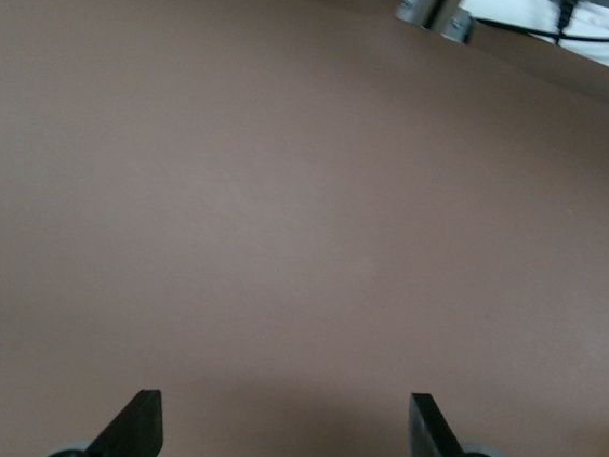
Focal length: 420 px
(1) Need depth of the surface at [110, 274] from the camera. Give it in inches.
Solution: About 15.7 in from the camera.
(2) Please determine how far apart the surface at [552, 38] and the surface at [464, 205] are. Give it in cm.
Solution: Close to 21.4 cm.
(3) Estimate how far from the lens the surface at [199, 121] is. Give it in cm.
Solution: Roughly 42.3 cm.
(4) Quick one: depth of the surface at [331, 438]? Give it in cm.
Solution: Approximately 38.2 cm.
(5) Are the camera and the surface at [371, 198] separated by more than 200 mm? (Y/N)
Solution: Y
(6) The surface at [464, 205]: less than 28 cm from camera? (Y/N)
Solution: N
